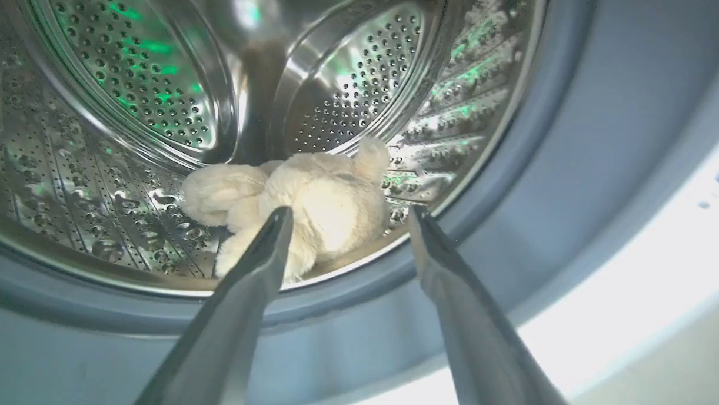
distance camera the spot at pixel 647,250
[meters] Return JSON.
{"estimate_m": 0.123}
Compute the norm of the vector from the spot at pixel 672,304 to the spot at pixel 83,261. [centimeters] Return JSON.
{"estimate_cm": 34.1}
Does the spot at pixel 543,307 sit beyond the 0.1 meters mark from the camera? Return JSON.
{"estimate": true}
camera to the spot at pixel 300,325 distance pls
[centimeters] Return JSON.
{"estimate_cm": 19.9}
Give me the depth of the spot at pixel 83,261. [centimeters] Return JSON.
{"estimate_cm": 16.3}
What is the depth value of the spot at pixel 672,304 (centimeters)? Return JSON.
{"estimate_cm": 15.3}
